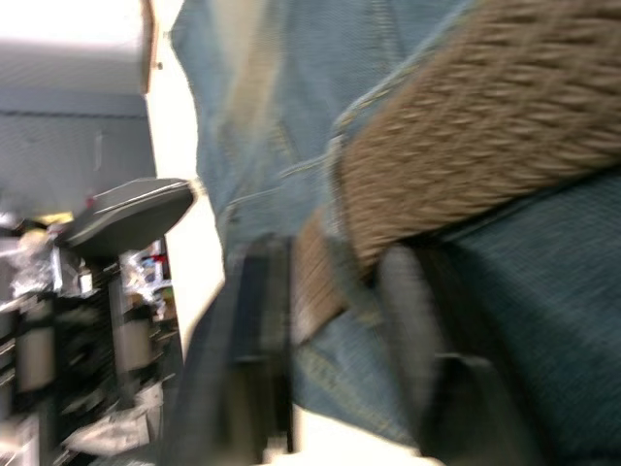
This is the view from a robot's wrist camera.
**Question:** What's the depth of the belt located at (465,165) in this frame, in cm? Digits only.
**Answer:** 7.4

**Question:** I need to know if pixel (567,280) is closer than 2.9 centimeters to the camera. Yes or no?
**Answer:** No.

**Question:** Which is closer to where the photo was taken from, pixel (595,249) or pixel (368,269)?
**Answer:** pixel (595,249)

**Question:** How far away does pixel (431,323) sit from the point where this was shot, in cm? Digits only.
**Answer:** 6.4

**Question:** Give the depth of pixel (345,54) relative to the camera. Give it in cm. Digits only.
**Answer:** 12.6

**Question:** Is pixel (109,336) more distant from the camera than 40 centimeters? Yes or no?
**Answer:** No.

**Question:** Are the camera and pixel (39,356) separated by more than 30 centimeters? Yes or no?
**Answer:** No.

